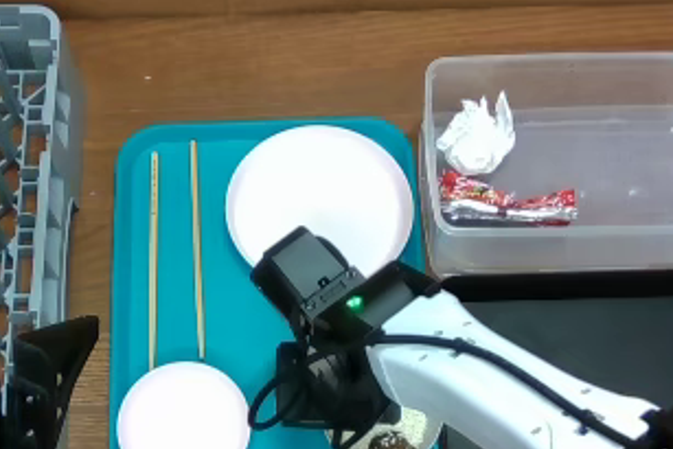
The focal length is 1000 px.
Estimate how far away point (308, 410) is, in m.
0.799
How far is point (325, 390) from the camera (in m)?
0.759
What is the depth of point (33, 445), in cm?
48.1
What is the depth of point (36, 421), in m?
0.471
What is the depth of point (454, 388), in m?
0.558
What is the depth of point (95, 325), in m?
0.531
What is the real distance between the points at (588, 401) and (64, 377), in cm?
26.7
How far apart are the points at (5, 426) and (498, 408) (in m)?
0.255
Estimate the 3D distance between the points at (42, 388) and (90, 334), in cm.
6.7
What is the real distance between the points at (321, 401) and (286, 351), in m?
0.055
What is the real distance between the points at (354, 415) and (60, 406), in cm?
34.6
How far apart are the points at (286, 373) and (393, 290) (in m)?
0.192
